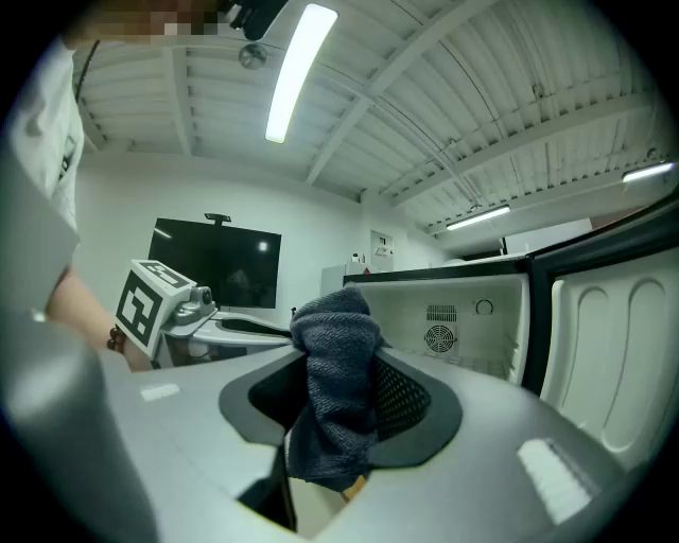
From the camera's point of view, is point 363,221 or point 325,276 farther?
point 363,221

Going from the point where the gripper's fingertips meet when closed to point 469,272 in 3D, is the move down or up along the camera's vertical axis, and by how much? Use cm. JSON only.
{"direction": "up", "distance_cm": 4.6}

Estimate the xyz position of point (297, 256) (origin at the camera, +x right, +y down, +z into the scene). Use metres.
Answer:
(-0.579, -0.146, 1.939)

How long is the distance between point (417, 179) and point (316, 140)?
1602 mm

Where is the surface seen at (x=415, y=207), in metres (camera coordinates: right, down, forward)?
(1.450, -1.236, 2.997)

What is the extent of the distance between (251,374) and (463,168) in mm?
2611

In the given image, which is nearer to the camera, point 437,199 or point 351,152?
point 351,152

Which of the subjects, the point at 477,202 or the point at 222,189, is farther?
the point at 477,202

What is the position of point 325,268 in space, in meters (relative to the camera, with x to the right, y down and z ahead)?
(-0.241, 0.013, 2.009)

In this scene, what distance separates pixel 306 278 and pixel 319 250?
417 millimetres

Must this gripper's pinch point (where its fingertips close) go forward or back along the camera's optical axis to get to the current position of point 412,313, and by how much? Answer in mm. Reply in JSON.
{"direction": "forward", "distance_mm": 387}

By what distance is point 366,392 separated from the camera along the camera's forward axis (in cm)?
8.0

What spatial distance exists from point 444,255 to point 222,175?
16.250 feet

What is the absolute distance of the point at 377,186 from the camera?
2.481m

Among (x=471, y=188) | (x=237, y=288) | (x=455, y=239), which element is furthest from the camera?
(x=455, y=239)

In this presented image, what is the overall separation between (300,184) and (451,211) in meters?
3.024

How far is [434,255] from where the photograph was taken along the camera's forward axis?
368.3 cm

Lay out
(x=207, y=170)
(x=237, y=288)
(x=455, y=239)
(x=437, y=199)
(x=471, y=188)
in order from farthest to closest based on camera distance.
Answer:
(x=455, y=239), (x=437, y=199), (x=471, y=188), (x=207, y=170), (x=237, y=288)

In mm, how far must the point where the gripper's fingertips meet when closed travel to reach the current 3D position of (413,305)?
460

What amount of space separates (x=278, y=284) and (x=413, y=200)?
250.1 centimetres

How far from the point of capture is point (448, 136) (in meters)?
1.333

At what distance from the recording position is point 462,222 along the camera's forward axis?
2.499 metres

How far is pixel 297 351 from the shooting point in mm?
83

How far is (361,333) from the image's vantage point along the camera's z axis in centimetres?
8.0

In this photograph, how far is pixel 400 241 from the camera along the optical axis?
8.948 ft

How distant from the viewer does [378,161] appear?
1954 millimetres

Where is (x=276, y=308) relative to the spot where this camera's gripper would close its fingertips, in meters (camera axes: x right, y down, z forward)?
(-0.764, 0.405, 1.603)
